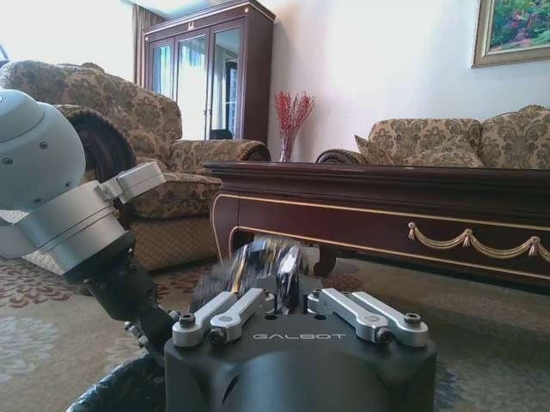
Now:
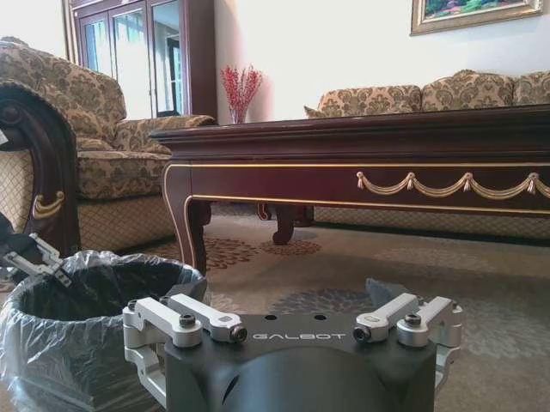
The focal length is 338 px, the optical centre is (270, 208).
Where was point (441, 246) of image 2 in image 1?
[495, 296]
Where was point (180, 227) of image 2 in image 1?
[224, 256]
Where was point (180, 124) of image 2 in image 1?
[231, 149]
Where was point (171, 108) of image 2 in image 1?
[224, 127]
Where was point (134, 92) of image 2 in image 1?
[191, 111]
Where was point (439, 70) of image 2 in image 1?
[504, 106]
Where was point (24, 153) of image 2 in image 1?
[90, 173]
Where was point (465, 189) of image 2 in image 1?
[530, 253]
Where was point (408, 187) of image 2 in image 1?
[464, 244]
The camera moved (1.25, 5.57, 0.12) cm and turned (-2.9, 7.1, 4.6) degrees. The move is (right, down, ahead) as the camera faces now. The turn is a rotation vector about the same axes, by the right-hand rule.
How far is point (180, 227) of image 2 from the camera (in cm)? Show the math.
Same point in image 1: (224, 256)
Lens distortion: small
Without the rotation = (224, 256) rotated by (2.9, -7.1, -4.6) degrees = (184, 245)
Parallax in y = 245 - 227 = 18 px
Pixels from centre = 245 - 208 = 37 px
Depth = (focal length · move down - pixels from centre · move ahead) / parallax = (338 · 5.57 - 37 · 0.12) / 18 = (1882.66 - 4.44) / 18 = 1878.22 / 18 = 104.3 cm
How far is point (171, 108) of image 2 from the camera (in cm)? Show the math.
Same point in image 1: (224, 127)
Lens distortion: small
Without the rotation = (224, 127) rotated by (2.9, -7.1, -4.6) degrees = (172, 112)
Parallax in y = 112 - 108 = 4 px, too small to triangulate
Depth ≈ 325.3 cm
